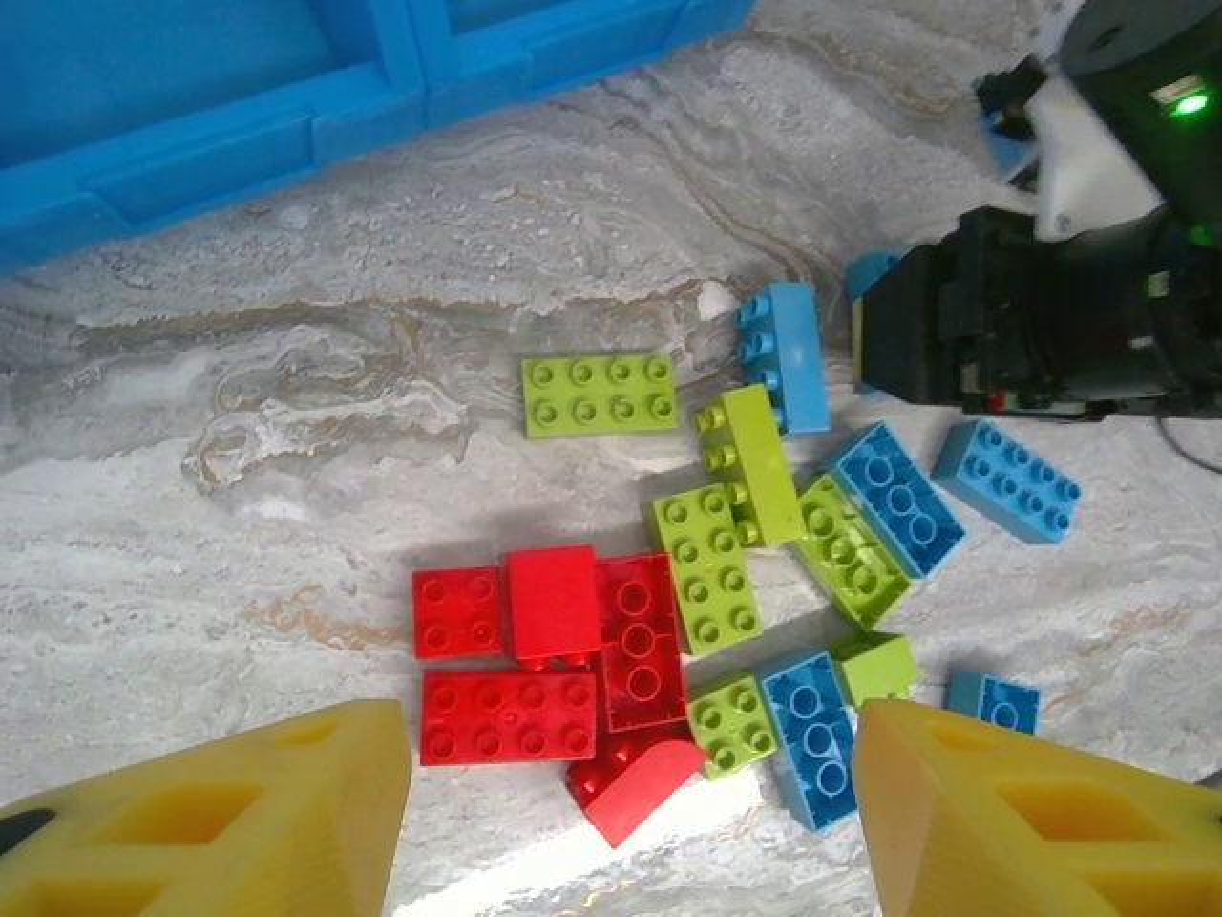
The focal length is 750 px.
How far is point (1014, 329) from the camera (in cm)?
24.8
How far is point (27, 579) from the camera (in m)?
0.26
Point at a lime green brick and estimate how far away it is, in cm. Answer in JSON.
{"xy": [842, 553], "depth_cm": 32.9}
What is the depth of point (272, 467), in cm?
28.1
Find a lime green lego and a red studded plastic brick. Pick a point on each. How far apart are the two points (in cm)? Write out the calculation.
Lime green lego: at (579, 396), depth ≈ 30.5 cm
Red studded plastic brick: at (485, 717), depth ≈ 27.0 cm
Gap in the image plane ≈ 12.3 cm
Depth gap = 30.5 - 27.0 = 3.5 cm
Distance = √(gap in the image plane² + depth gap²) = √(12.3² + 3.5²) = 12.8 cm
